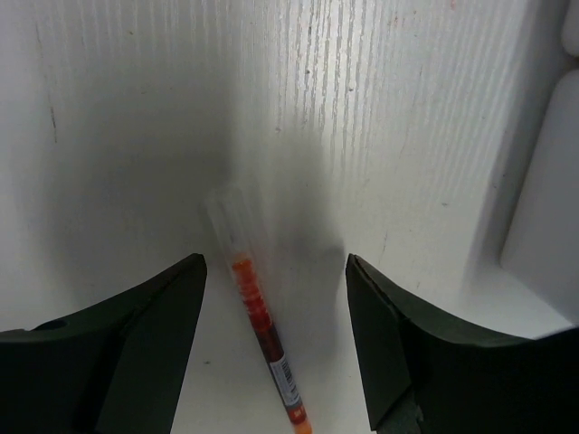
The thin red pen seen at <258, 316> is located 2.8 cm from the end effector's fingertips.
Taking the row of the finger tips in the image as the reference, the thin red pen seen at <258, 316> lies below it.
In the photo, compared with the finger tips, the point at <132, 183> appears higher.
